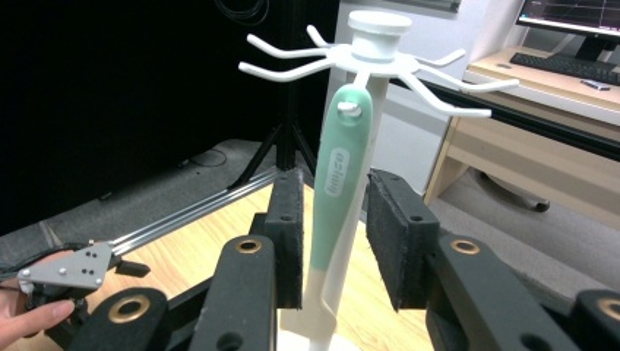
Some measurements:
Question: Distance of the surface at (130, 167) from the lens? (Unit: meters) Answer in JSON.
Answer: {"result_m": 1.459}

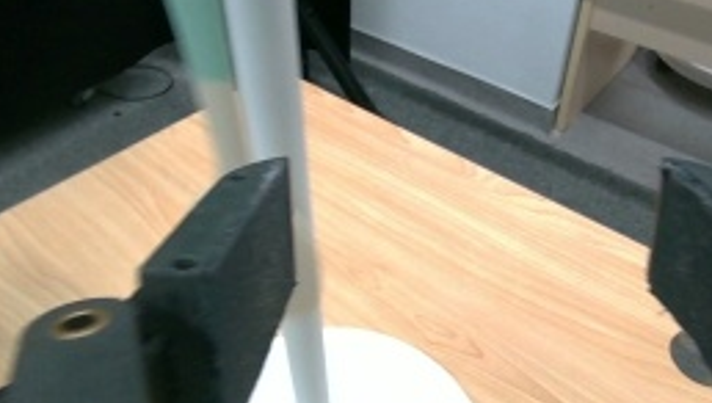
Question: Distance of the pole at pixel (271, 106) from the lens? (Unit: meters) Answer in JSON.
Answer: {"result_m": 0.182}

